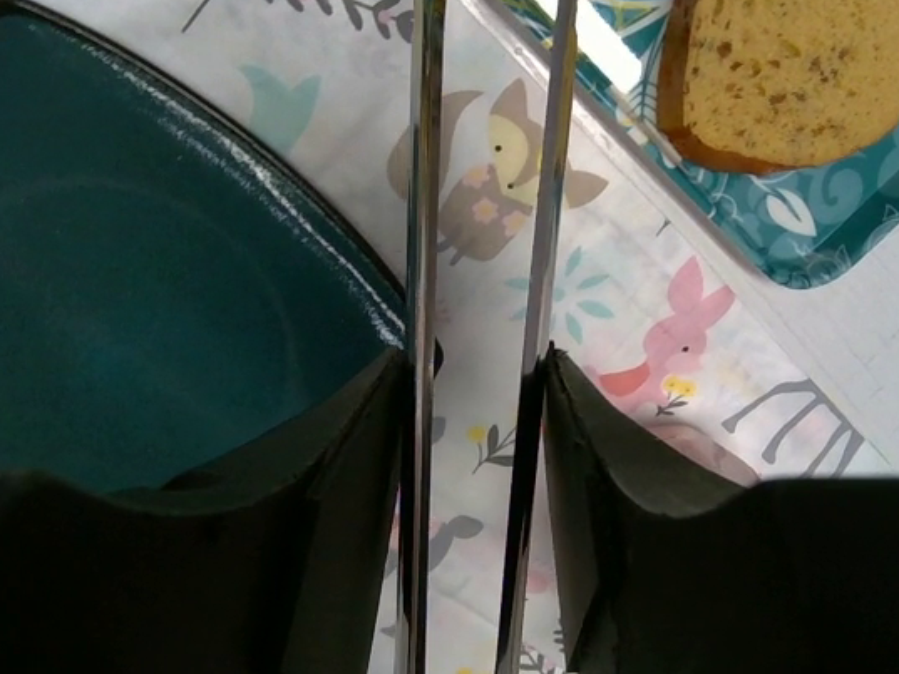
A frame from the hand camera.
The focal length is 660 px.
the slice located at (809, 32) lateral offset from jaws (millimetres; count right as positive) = 100
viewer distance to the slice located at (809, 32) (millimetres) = 200
